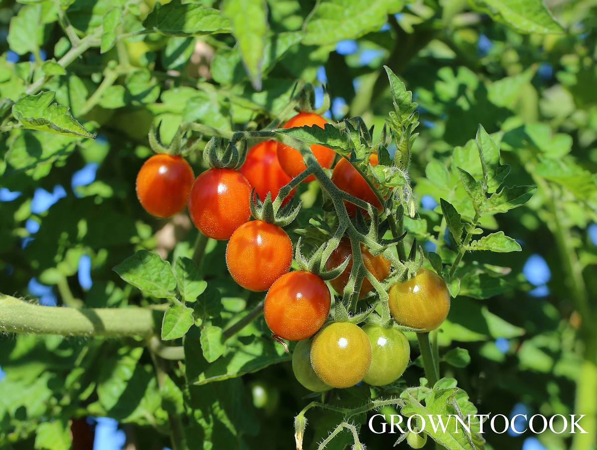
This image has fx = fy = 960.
Planning a pinch grasp on the cherry tomato located at column 220, row 202: how wide is it?
Answer:
2.6 cm or so.
What width must the gripper clear to close on the serrated leaf located at column 47, row 116?
Answer:
1.5 cm or so.
How far from the camera would you say the serrated leaf located at column 47, row 116 is?
Answer:
Roughly 37.7 cm.
What is the true 3D distance from the green stem located at column 427, row 358 to the tomato cluster located at column 274, row 261?
Answer:
Straight line: 7.9 cm.
Estimate the actual length of the tomato cluster located at column 274, row 261.
Answer:
15.3 cm, roughly.
